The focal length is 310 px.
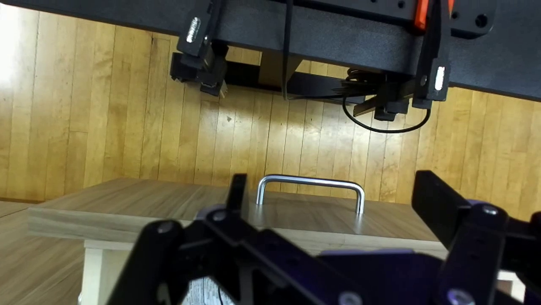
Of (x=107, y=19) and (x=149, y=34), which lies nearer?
(x=107, y=19)

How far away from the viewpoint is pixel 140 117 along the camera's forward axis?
0.99 m

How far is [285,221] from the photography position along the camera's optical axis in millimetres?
252

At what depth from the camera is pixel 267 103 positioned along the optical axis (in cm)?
102.8

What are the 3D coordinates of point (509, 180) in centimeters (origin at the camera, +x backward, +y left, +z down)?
(-110.2, -84.0, 9.8)

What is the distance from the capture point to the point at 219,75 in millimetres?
330

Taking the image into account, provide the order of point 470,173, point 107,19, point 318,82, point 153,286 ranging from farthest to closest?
point 470,173
point 318,82
point 107,19
point 153,286

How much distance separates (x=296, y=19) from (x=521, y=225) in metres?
0.23

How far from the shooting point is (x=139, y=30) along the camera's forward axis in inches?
38.27

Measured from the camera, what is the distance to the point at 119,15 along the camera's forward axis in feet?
0.89

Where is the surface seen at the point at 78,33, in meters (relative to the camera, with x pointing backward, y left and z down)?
(-0.957, 0.599, -0.367)

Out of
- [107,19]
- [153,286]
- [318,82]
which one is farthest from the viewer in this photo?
[318,82]

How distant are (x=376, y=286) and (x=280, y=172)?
0.96 meters

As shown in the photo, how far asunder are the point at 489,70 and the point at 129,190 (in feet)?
1.19

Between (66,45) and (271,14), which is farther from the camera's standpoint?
(66,45)

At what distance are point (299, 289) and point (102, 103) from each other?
1.07m

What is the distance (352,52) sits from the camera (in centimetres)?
28.2

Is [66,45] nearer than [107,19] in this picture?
No

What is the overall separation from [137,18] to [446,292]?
296mm

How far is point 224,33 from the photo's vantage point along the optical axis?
0.27m

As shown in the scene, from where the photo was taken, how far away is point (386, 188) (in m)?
1.08

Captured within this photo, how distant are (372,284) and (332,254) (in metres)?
0.02

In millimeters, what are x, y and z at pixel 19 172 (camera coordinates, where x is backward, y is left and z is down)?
(-964, 786, 62)
